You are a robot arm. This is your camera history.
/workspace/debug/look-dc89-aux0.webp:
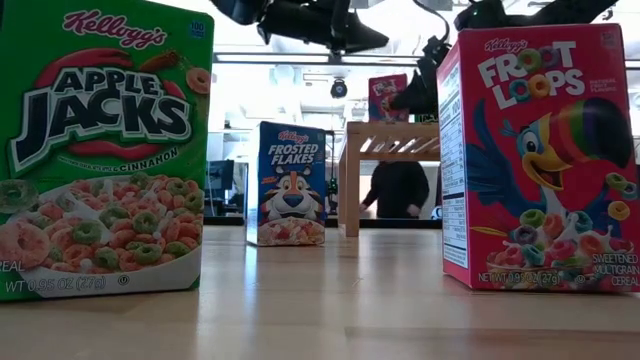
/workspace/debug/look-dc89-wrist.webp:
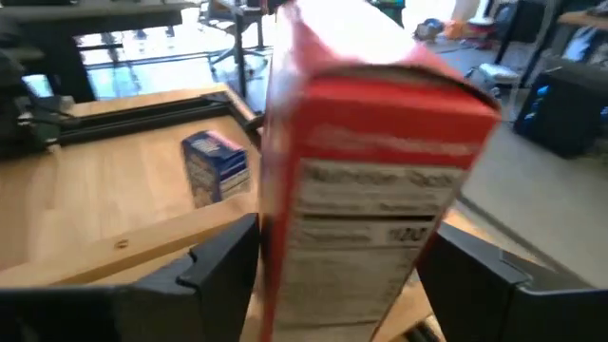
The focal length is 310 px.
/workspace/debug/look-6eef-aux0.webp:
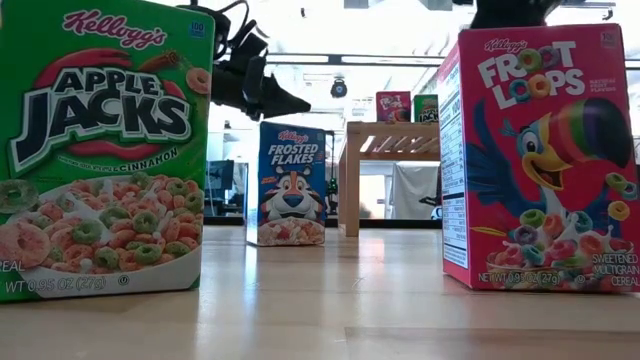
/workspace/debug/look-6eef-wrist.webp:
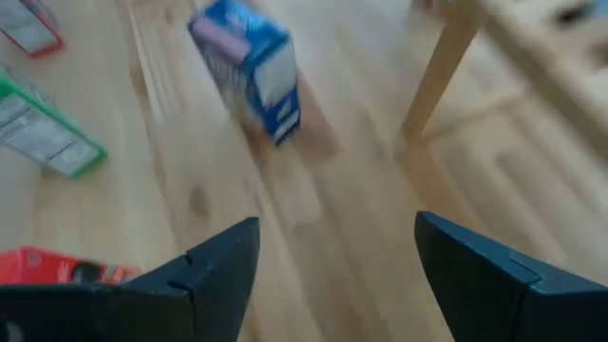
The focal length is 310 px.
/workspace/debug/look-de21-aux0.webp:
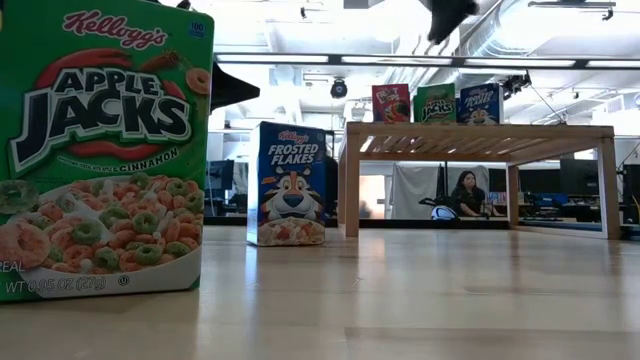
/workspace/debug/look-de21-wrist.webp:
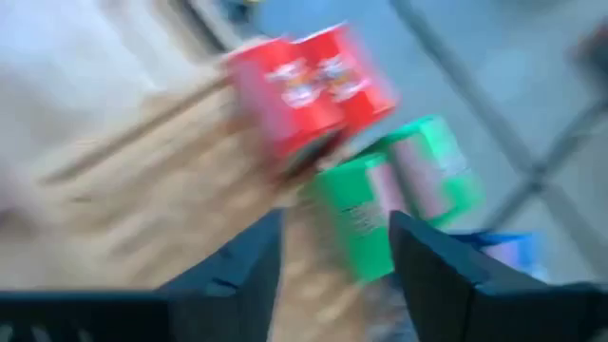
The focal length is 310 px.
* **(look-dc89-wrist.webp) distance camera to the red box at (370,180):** 6.4 cm
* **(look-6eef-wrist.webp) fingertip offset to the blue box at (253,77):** left by 5.3 cm / up by 4.1 cm / forward by 14.2 cm
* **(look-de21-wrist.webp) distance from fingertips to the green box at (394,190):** 10.0 cm
